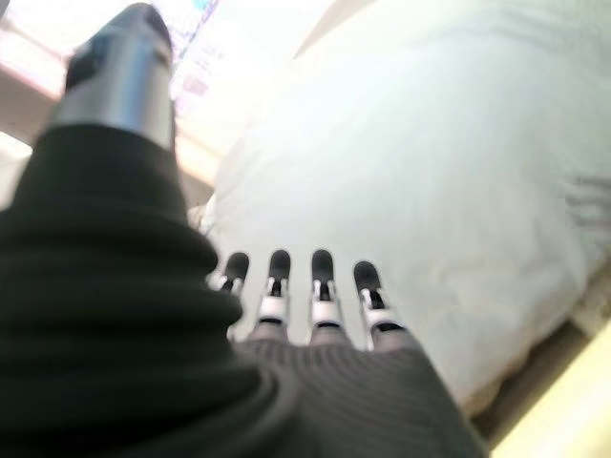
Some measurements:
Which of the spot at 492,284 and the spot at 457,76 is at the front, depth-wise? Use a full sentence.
Between the spot at 492,284 and the spot at 457,76, the one closer to the camera is the spot at 492,284.

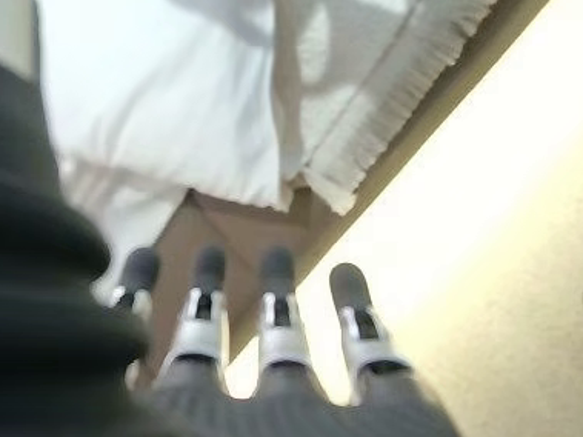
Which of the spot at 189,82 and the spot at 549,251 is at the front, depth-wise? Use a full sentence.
Between the spot at 189,82 and the spot at 549,251, the one closer to the camera is the spot at 189,82.

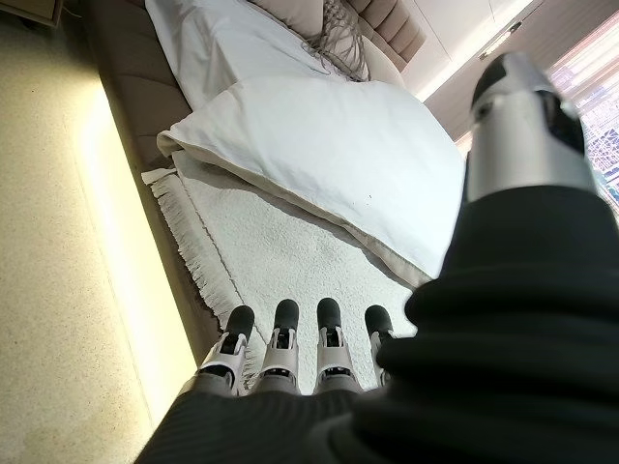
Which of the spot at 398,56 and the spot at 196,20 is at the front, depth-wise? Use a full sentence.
Between the spot at 398,56 and the spot at 196,20, the one closer to the camera is the spot at 196,20.

